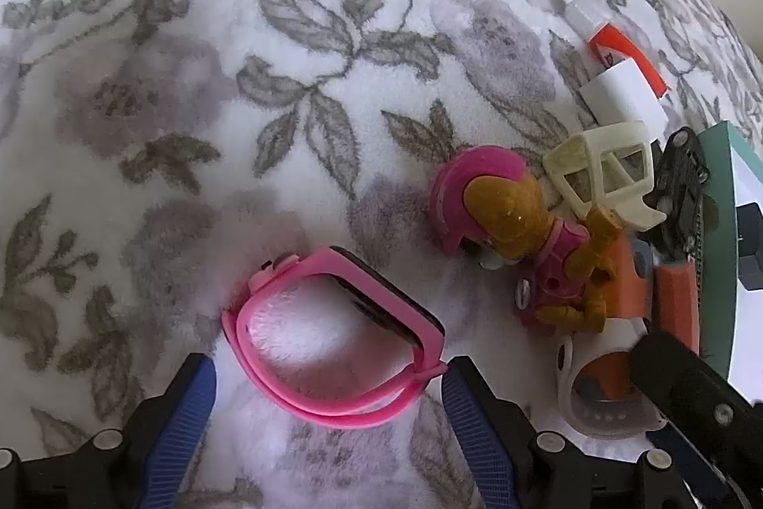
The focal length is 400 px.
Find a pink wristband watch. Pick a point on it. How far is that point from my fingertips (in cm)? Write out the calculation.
Where the fingertips would meet: pixel (323, 357), depth ≈ 13.1 cm
Pink wristband watch: pixel (377, 298), depth ≈ 11.1 cm
Ahead = object depth - fingertip depth = 11.1 - 13.1 = -2.0 cm
Right of the fingertips ≈ 1.5 cm
Down from the fingertips ≈ -2.2 cm
Total distance = sqrt(ahead^2 + right^2 + down^2) = sqrt((-2.0)^2 + 1.5^2 + (-2.2)^2) = 3.3 cm
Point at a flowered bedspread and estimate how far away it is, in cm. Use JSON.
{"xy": [180, 40], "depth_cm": 14.2}
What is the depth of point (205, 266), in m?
0.130
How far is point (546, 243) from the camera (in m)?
0.117
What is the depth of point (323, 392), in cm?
12.9
